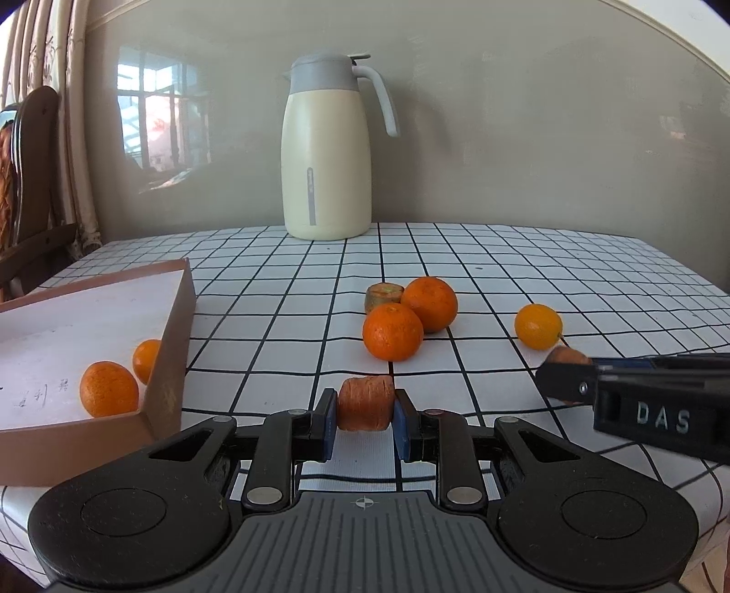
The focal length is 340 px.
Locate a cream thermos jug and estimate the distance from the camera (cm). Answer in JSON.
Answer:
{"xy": [326, 151], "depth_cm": 41.2}

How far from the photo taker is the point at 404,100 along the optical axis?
1.612 ft

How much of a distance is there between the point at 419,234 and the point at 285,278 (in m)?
0.227

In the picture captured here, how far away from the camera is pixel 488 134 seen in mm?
511

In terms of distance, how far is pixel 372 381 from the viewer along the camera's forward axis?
0.142 metres

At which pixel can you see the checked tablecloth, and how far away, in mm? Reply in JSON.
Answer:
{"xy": [502, 274], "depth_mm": 359}

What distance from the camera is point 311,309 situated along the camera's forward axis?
295 mm

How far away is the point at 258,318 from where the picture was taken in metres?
0.280

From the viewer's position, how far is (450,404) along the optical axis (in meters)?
0.187

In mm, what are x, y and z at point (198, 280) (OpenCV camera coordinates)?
(-192, -42, 360)

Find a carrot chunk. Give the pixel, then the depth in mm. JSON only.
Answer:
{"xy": [365, 403], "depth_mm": 135}

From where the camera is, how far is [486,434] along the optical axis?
0.090 metres

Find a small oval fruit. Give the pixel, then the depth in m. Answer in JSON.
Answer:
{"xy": [539, 326], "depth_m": 0.221}

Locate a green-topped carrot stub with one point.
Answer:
[384,295]

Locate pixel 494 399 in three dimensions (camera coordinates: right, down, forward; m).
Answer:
(0.076, 0.049, 0.188)

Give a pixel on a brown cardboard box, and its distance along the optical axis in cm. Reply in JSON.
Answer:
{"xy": [176, 338], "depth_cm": 19.9}

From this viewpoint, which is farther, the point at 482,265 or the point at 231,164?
the point at 231,164

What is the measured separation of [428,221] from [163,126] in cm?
54.9

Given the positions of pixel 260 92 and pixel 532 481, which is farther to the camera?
pixel 260 92

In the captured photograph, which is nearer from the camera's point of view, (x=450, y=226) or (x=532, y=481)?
(x=532, y=481)

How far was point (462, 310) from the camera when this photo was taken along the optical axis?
0.288 meters

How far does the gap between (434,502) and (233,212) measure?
631mm

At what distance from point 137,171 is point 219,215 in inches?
8.76
